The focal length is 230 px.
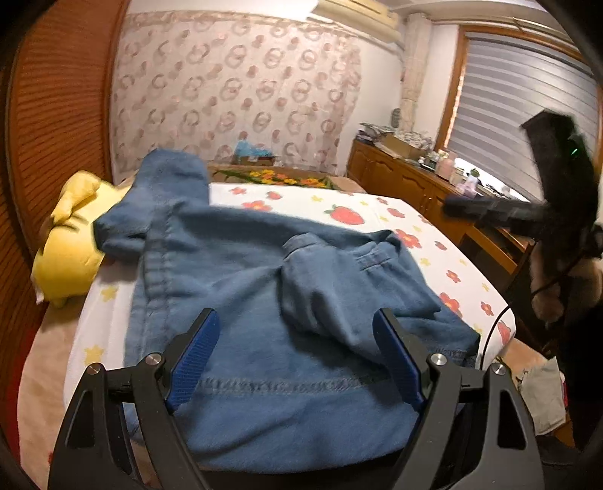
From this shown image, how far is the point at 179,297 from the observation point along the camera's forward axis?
0.540 ft

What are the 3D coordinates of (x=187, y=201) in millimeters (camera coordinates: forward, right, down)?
(189, -98, -46)

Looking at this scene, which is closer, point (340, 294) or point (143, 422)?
point (143, 422)

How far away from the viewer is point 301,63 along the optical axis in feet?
4.947

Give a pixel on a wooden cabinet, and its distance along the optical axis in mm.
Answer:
(406, 181), 1559 mm

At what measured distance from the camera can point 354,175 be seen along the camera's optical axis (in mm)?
2199

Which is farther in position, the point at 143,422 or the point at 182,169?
the point at 182,169

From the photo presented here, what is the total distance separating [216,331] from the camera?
0.110 metres

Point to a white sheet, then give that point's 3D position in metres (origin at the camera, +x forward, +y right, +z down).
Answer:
[377,222], at (0.457, 0.166, -0.063)

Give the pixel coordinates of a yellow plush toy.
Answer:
(64, 248)

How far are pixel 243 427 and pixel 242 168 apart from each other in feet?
4.637

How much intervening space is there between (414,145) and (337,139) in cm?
75.0

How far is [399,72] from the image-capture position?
1.706 m

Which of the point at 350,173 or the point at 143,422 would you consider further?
the point at 350,173

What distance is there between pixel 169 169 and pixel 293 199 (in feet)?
0.802

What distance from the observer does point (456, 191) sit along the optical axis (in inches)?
48.36

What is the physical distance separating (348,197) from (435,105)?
1.901 metres

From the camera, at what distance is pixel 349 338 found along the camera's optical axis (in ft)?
0.522

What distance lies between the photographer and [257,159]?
173.9 cm

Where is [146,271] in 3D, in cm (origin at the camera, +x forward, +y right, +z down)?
(16.0, -12.2, 1.5)
